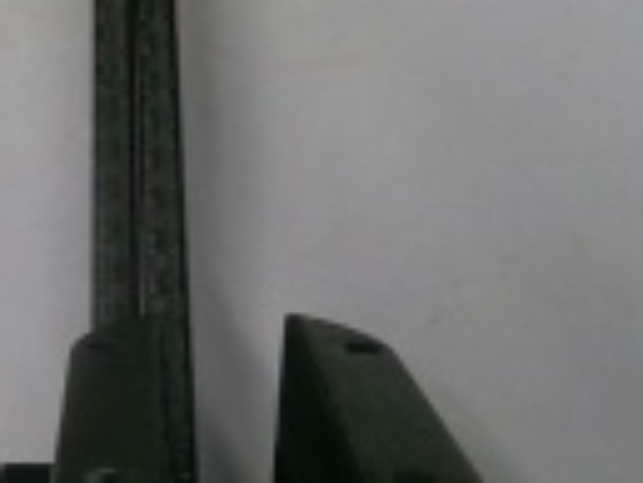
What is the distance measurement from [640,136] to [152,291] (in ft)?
0.222

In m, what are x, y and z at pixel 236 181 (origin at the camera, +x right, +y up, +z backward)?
(-0.011, 0.007, -0.139)

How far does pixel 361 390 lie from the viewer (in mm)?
86

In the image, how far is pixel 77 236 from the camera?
134 millimetres

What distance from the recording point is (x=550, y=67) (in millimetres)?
147

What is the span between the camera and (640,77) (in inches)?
5.79

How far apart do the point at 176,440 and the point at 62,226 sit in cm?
4.8

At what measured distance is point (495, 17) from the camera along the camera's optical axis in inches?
5.92

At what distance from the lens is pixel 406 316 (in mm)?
132

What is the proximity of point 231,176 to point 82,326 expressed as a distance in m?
0.028

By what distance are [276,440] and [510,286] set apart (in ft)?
0.146

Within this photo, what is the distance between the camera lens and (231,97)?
0.144 metres

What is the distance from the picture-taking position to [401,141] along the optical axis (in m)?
0.142

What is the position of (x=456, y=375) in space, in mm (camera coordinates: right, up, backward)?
(15, -16, -129)

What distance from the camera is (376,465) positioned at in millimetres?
76

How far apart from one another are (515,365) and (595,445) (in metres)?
0.012

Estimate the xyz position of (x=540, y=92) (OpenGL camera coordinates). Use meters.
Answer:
(0.026, 0.018, -0.146)
